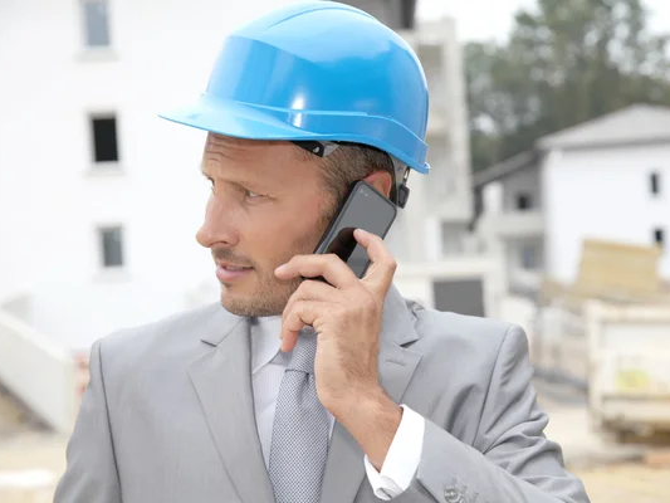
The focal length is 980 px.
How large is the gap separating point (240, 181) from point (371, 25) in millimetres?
377

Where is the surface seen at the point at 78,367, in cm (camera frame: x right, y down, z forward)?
(-586, 266, 2247)

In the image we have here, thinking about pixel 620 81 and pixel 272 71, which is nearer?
pixel 272 71

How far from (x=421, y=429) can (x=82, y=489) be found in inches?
25.0

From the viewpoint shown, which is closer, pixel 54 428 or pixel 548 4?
pixel 54 428

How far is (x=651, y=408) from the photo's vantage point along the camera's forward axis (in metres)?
10.7

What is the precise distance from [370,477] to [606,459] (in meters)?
10.6

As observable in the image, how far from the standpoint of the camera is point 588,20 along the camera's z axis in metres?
70.3

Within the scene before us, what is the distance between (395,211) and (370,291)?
11.9 inches

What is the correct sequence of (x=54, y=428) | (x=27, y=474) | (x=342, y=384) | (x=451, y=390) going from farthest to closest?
(x=54, y=428) > (x=27, y=474) > (x=451, y=390) > (x=342, y=384)

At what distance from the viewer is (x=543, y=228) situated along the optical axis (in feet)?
182

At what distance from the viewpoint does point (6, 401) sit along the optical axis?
19.6 m

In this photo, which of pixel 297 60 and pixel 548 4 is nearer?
pixel 297 60

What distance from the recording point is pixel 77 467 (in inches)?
69.0

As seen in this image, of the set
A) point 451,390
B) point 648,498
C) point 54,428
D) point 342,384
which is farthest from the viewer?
point 54,428

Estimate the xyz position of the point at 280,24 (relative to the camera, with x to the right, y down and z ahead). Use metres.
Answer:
(-0.09, -0.39, 1.69)

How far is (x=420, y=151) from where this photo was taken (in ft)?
6.13

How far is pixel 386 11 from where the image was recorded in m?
25.3

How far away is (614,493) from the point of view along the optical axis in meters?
10.0

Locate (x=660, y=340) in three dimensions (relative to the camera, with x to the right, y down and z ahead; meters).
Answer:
(3.76, 1.02, 11.28)

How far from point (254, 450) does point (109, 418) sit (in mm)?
306

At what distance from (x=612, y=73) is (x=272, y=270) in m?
72.1

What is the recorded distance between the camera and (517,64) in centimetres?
7176
